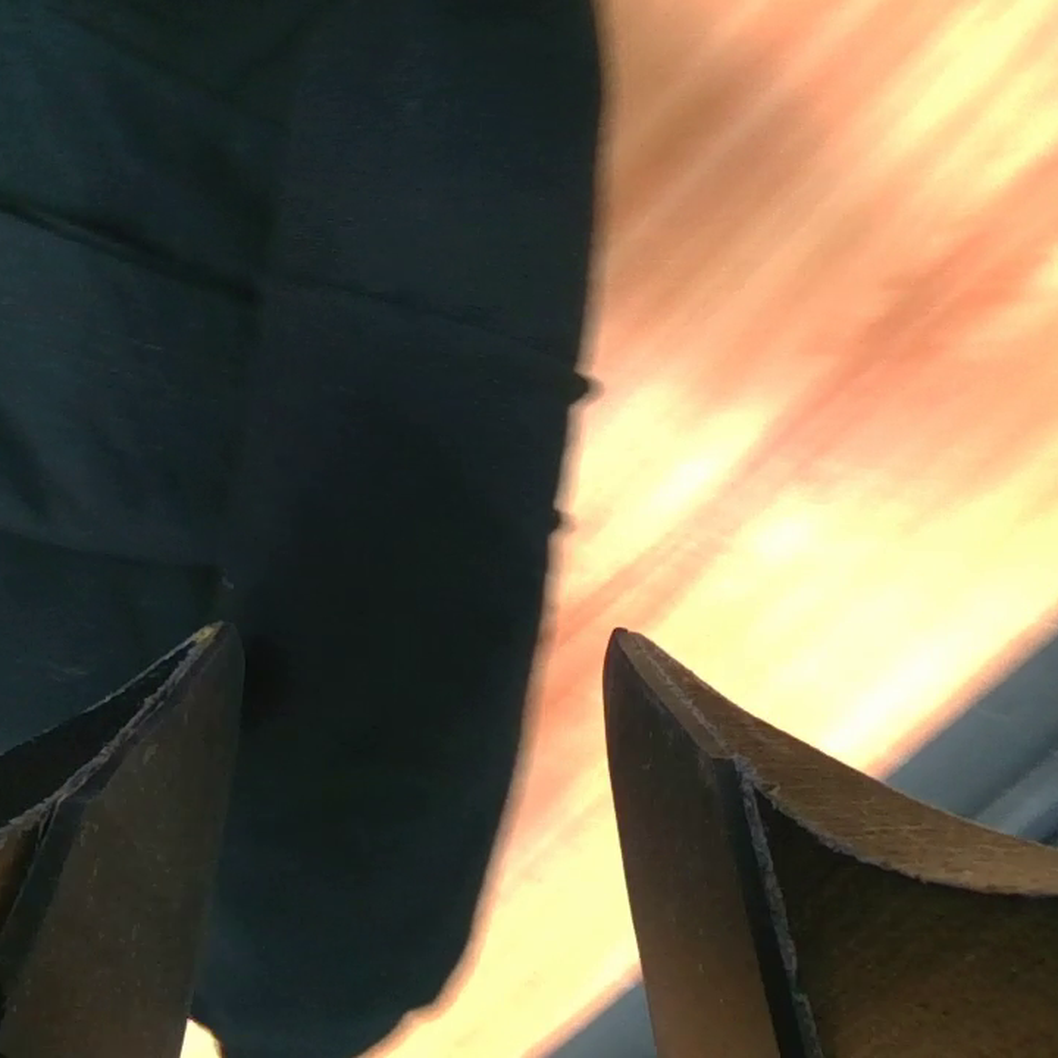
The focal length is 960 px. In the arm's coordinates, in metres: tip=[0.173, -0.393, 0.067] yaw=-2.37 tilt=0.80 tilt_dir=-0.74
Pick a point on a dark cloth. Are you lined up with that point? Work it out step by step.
Dark cloth: pixel (27, 310)
Where the gripper would land if lowered vertically: (436, 625)
Offset right in the image ≈ -0.082 m
Offset up in the image ≈ 0.060 m
Image right, in the arm's axes = (cos(yaw), sin(yaw)) = (cos(-2.37), sin(-2.37)) = (-0.717, -0.697)
Image up, in the arm's axes = (-sin(yaw), cos(yaw)) = (0.697, -0.717)
Move = offset right · image right + offset up · image up = -0.082 · (-0.717, -0.697) + 0.060 · (0.697, -0.717) = (0.101, 0.014) m
Goal = tip + move = (0.173, -0.393) + (0.101, 0.014) = (0.274, -0.379) m
Length of the move = √(0.101² + 0.014²) = 0.102 m
Lined up (within 0.02 m)? 0.102 ≥ 0.02, so no
